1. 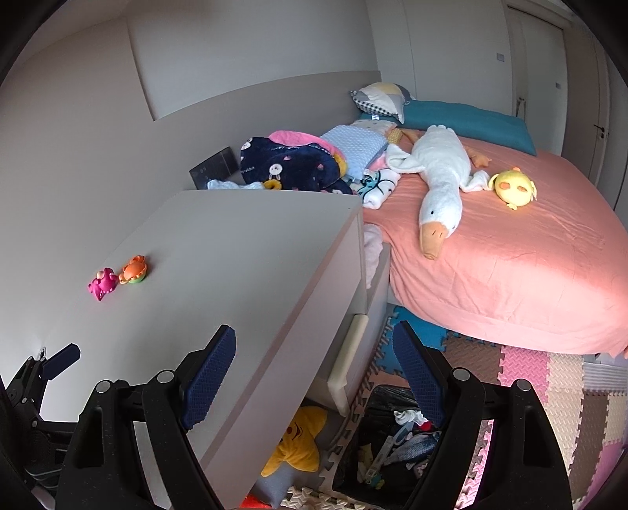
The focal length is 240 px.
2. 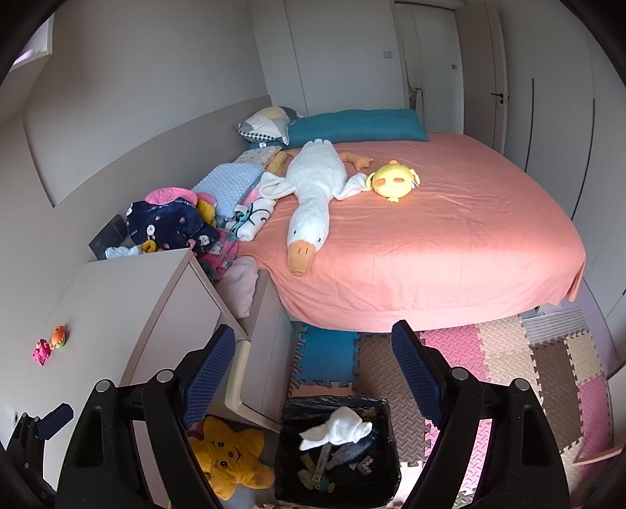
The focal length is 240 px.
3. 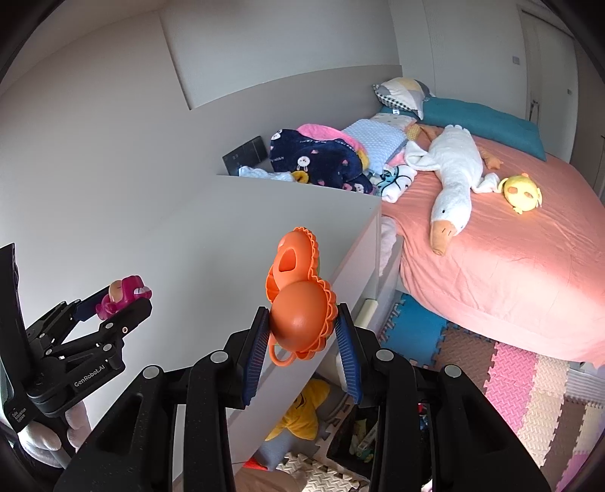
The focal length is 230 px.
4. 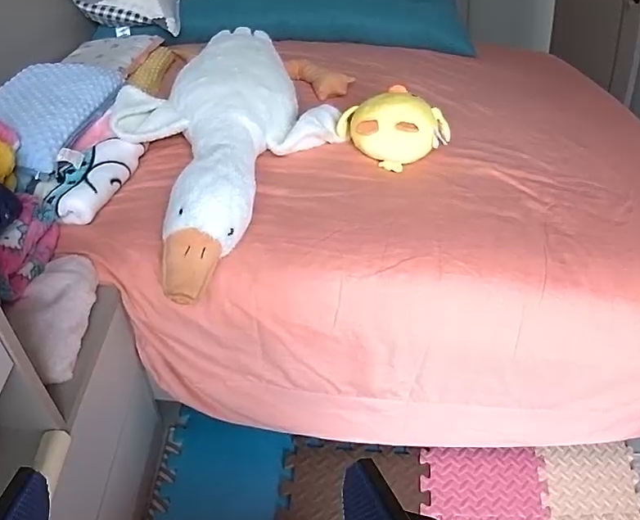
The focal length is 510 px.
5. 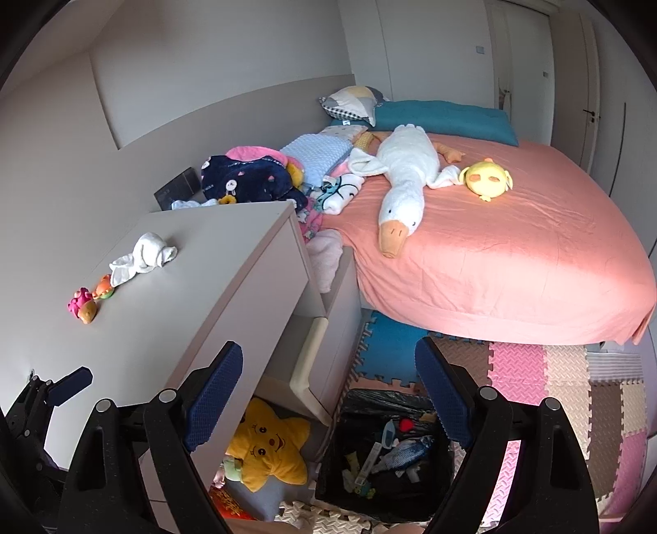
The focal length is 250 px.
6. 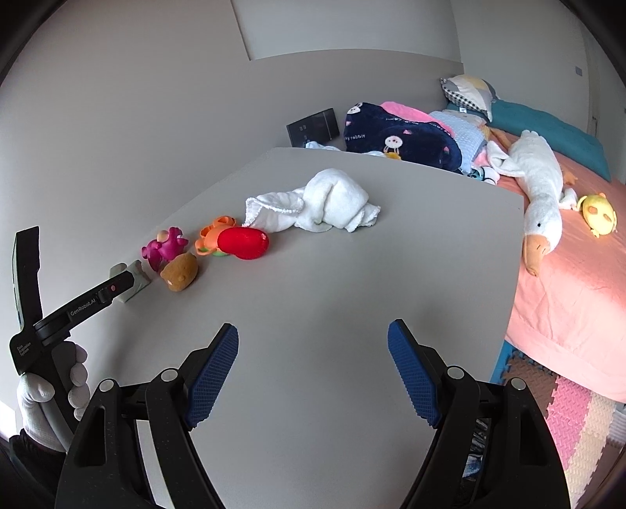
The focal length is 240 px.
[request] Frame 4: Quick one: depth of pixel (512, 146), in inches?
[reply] 44.5
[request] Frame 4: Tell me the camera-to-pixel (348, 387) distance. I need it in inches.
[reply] 34.8
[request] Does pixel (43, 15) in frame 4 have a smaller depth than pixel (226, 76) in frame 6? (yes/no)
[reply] No
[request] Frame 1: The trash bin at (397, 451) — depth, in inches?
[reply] 22.9
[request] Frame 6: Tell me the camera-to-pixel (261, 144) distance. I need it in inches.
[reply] 18.5
